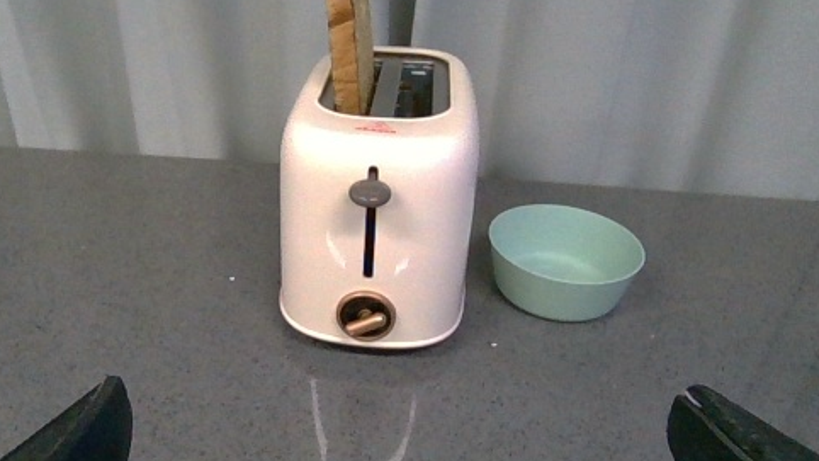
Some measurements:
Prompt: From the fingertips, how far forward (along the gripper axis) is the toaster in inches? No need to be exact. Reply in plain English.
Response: Looking down the gripper's axis, the fingertips are behind the toaster by 11 inches.

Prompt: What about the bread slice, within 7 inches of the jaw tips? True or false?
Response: false

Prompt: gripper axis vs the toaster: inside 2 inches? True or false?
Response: false

